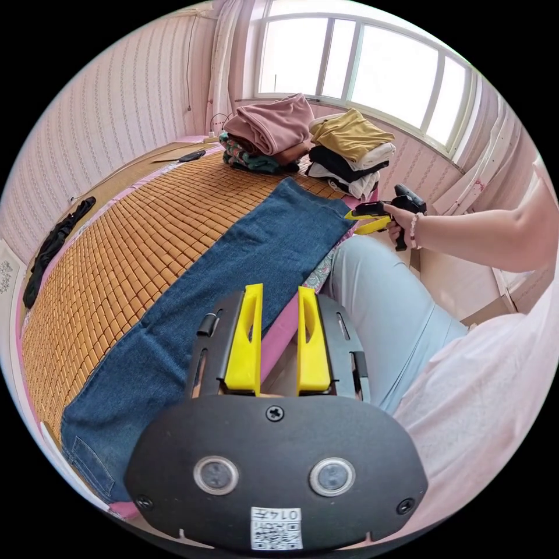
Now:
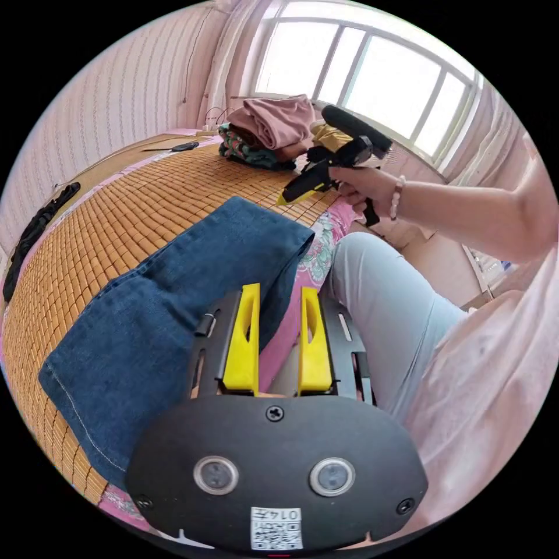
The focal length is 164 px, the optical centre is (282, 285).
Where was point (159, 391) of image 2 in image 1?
[162, 387]
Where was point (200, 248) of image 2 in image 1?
[199, 264]
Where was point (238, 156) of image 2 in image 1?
[241, 163]
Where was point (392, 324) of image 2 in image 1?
[381, 337]
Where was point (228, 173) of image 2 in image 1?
[231, 182]
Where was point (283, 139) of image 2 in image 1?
[280, 143]
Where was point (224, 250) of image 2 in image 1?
[220, 264]
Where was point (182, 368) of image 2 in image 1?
[181, 370]
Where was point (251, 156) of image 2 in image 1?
[252, 163]
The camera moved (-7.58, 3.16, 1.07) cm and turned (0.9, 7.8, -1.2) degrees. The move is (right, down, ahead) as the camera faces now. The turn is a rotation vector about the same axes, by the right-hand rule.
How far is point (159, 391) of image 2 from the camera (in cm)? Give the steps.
In image 1: (162, 387)
Lens distortion: too large to triangulate
Estimated depth ≈ 19.5 cm
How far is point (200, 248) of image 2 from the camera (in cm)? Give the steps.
In image 1: (199, 264)
Lens distortion: too large to triangulate
Estimated depth ≈ 35.2 cm
